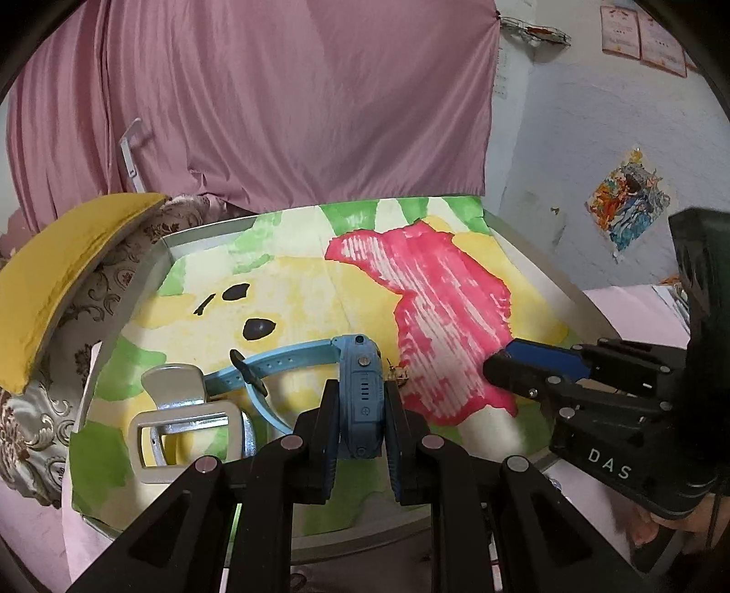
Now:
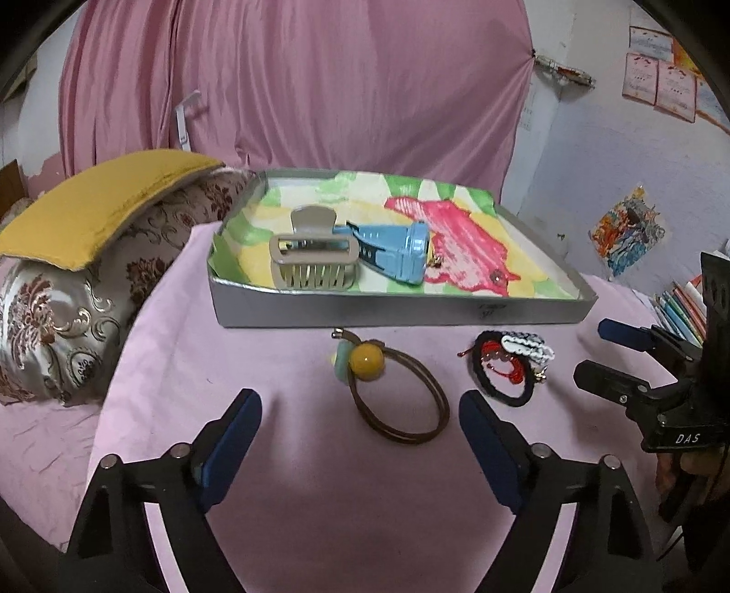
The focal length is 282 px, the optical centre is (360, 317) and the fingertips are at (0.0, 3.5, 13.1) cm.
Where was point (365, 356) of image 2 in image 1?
out of view
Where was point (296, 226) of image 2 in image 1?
[158, 400]
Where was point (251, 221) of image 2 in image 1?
[139, 340]
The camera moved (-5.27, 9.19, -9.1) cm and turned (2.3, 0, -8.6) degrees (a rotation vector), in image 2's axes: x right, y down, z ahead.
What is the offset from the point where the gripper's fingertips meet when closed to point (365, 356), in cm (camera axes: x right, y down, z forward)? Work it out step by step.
Match in image 1: out of view, so can't triangulate
Estimated depth ≈ 14.2 cm
Right of the camera = (x − centre x) × depth ÷ focal length = (365 − 360) × 14.2 ÷ 282 = 0.3 cm
Down from the camera = (y − centre y) × depth ÷ focal length = (356 − 317) × 14.2 ÷ 282 = 2.0 cm
Offset = (right, down, depth) − fingertips = (0.3, 2.0, 14.2) − (0.0, 3.5, 13.1) = (0.3, -1.5, 1.1) cm
Is that point where the fingertips would close? no
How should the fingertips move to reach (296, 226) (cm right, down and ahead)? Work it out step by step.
Match in image 1: (158, 400)
Lens distortion: too large to triangulate
Estimated depth ≈ 19.0 cm
Right of the camera ≈ -4.6 cm
Down from the camera ≈ -6.6 cm
Offset = (right, down, depth) − fingertips = (-4.6, -6.6, 19.0) − (0.0, 3.5, 13.1) = (-4.6, -10.1, 5.9) cm
Is that point where the fingertips would close? no
